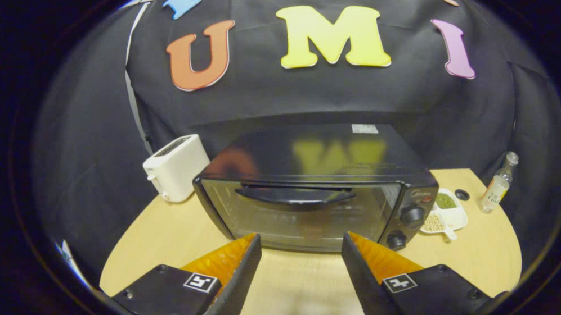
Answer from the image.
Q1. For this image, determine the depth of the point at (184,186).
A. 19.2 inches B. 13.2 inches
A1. A

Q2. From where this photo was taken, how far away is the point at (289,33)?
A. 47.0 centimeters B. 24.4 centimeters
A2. A

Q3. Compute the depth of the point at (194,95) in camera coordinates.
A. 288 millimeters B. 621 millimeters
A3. B

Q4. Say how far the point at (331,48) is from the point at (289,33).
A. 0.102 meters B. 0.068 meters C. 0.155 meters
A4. C

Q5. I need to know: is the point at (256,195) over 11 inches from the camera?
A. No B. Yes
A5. A

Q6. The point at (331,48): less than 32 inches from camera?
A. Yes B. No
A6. A

